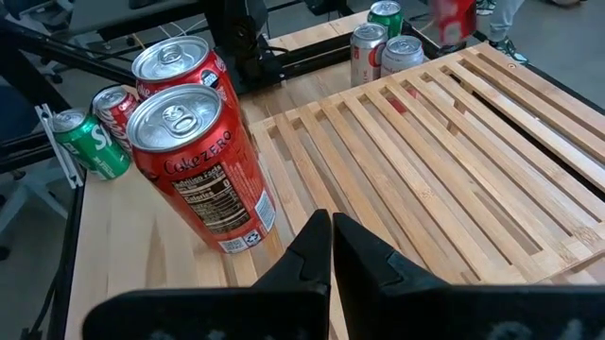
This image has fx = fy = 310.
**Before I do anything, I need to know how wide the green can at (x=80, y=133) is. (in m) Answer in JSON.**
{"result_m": 0.065}

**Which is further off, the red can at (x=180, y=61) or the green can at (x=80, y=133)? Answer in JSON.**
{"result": "green can"}

